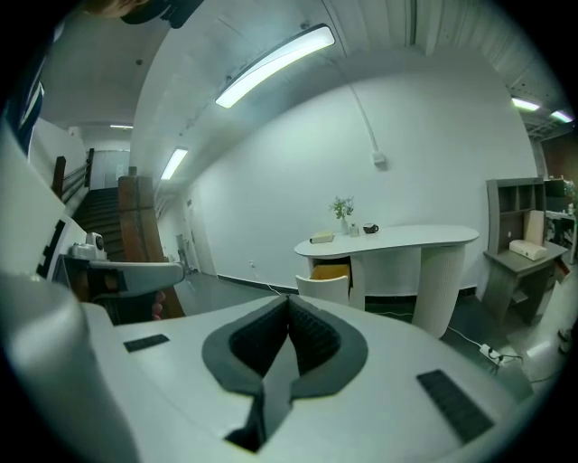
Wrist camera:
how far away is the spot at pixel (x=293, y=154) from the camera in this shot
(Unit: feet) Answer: about 4 ft
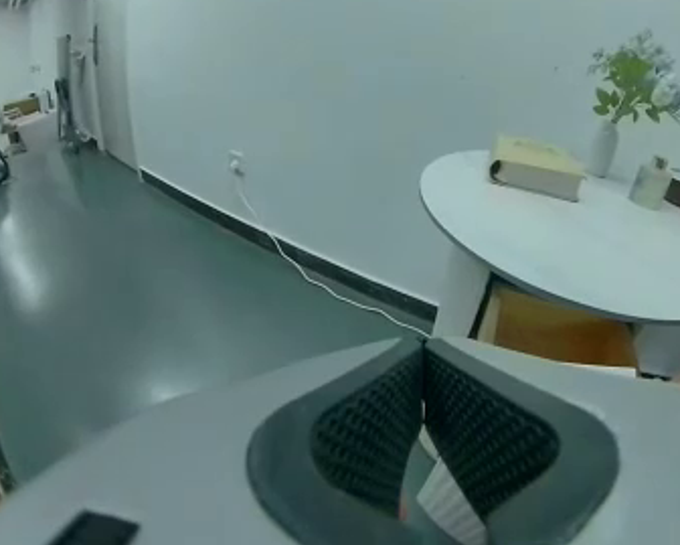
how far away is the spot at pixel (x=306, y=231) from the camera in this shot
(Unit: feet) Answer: about 4 ft
